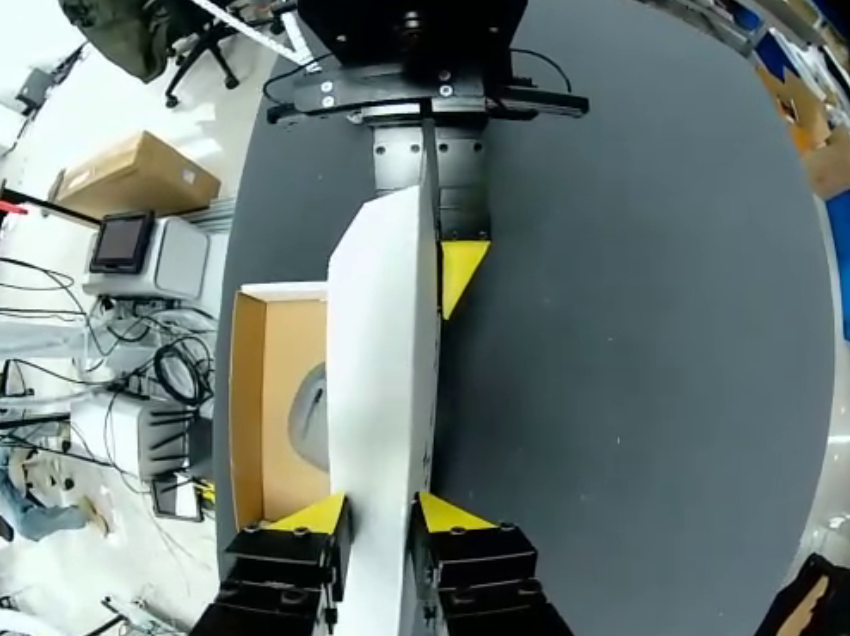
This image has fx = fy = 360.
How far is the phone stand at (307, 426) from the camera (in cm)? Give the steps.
Actual size: about 7.0 cm
Edges: (307, 372), (307, 463)
Size in pixels = 463 - 372 = 91 px
Depth = focal length * actual size / size in pixels = 360 * 7.0 / 91 = 27.7 cm
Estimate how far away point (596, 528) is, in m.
0.234
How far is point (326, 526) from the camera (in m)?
0.095
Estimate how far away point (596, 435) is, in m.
0.235
